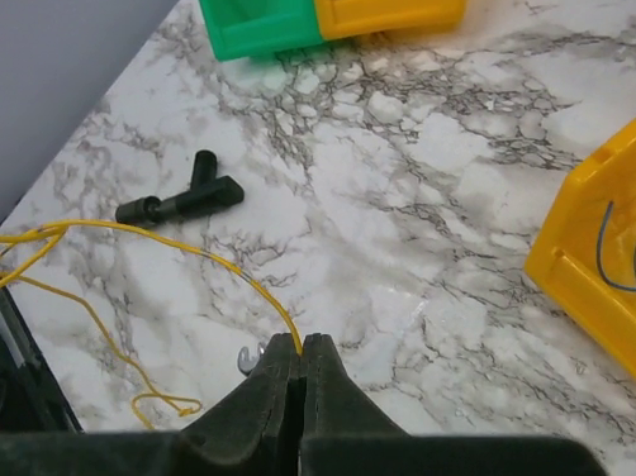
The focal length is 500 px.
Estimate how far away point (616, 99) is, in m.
0.311
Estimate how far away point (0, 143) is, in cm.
62.2
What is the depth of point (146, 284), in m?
0.450
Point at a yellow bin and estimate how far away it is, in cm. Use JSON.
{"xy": [356, 4], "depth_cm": 39.1}
